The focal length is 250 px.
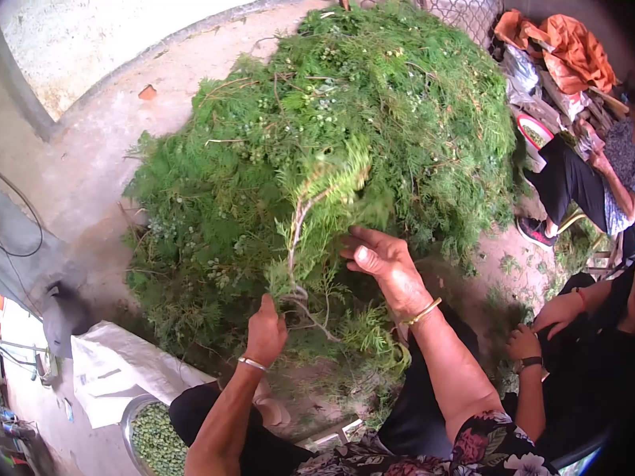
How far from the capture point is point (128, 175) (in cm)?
75.0

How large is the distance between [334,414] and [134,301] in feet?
3.158

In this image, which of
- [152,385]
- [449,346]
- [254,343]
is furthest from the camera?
[152,385]

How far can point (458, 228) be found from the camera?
69.1 cm

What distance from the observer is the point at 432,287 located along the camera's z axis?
2.367 feet

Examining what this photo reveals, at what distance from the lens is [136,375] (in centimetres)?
54.9

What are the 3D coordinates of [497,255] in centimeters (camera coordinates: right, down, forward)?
(71.7, 7.6, 77.4)

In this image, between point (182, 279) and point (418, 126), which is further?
point (182, 279)

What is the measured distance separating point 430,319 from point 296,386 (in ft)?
1.908

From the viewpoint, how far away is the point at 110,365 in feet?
1.808

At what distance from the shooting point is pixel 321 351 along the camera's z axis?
0.694 m

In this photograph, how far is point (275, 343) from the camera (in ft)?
1.272

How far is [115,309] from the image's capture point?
0.848m

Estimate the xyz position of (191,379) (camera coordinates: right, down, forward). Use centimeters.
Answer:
(-41.6, 49.1, 65.1)

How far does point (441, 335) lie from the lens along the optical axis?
0.888ft

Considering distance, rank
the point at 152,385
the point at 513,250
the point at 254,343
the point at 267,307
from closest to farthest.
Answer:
the point at 254,343 → the point at 267,307 → the point at 152,385 → the point at 513,250

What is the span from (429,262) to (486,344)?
376 mm

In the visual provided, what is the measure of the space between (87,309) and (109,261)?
36.8 centimetres

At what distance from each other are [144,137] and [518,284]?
154.9 cm

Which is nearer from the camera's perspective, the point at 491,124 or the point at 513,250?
the point at 491,124

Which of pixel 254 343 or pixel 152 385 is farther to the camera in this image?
pixel 152 385

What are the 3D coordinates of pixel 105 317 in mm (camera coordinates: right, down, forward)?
(-1050, 417, 828)

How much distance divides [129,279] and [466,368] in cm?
125.0
